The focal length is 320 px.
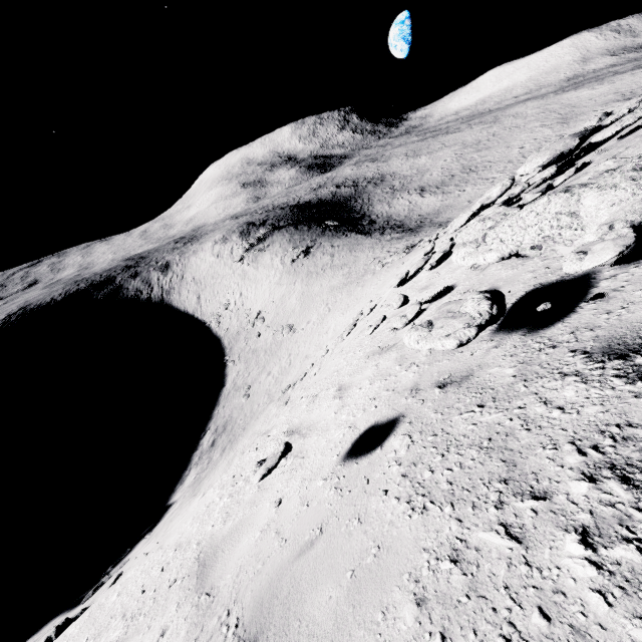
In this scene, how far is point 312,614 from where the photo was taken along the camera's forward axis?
1946mm

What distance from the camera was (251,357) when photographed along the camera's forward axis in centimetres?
4553

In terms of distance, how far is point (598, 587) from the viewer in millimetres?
1187

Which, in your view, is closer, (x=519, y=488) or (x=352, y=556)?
(x=519, y=488)

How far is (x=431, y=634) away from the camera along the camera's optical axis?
142 centimetres

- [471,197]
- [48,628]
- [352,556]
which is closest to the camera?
[352,556]

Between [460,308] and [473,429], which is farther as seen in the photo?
[460,308]

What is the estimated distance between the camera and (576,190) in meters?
3.27

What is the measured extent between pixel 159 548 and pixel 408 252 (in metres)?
33.9

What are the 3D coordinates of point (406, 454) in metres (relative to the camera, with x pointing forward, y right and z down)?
(2.70, 0.72, 1.13)

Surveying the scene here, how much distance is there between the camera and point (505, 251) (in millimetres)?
3980

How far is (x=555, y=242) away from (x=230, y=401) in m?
38.4

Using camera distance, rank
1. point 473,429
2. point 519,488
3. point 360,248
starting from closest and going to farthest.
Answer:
point 519,488
point 473,429
point 360,248

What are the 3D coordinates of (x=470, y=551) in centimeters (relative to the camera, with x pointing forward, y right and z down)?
(162, 76, 117)

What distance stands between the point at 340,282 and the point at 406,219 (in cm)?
2273

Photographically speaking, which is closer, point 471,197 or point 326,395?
point 326,395

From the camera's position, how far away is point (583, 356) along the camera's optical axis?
2.27m

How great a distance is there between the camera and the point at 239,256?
209 ft

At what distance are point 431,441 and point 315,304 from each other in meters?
41.6

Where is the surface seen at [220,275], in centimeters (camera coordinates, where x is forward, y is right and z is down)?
(6366, -1999, -905)

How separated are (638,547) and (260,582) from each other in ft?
8.12

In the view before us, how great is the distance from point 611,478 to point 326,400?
14.7 feet

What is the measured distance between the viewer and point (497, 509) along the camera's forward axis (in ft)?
5.66
